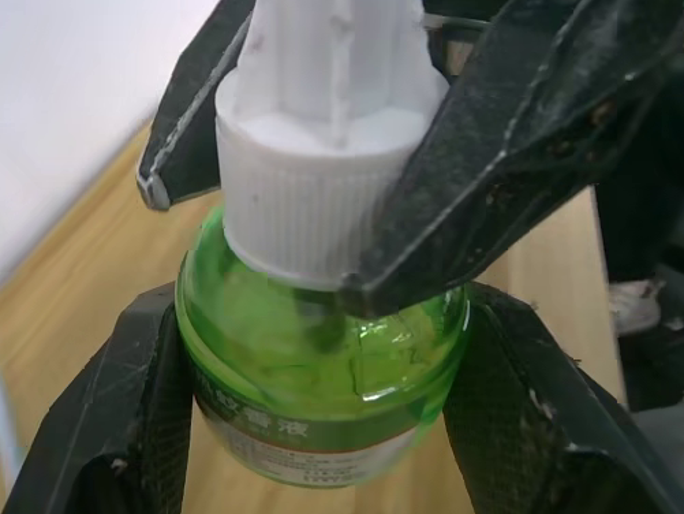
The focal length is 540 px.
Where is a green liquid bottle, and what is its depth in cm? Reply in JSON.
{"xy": [322, 380], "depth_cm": 6.5}
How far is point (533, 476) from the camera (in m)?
0.060
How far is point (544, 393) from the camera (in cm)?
6.1
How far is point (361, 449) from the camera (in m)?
0.070
